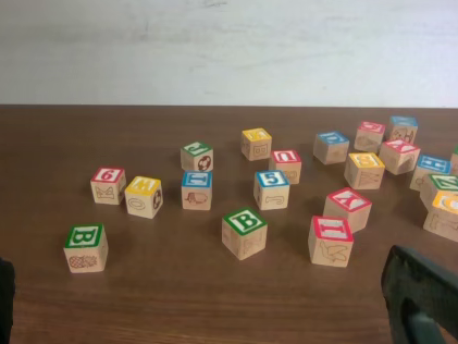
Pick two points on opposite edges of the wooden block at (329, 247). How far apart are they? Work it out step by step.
Real span ≈ 4.1 cm
Opposite edges: (328, 264), (332, 218)
Span in pixels = √((332 - 328)² + (264 - 218)²) = 46 px
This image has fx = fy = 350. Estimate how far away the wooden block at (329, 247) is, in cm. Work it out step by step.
Depth = focal length × real span / span in pixels = 350 × 4.1 / 46 = 31.2 cm
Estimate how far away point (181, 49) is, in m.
0.586
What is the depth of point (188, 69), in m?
0.601
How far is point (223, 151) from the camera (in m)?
0.491
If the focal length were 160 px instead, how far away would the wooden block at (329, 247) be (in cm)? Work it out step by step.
Depth = focal length × real span / span in pixels = 160 × 4.1 / 46 = 14.3 cm
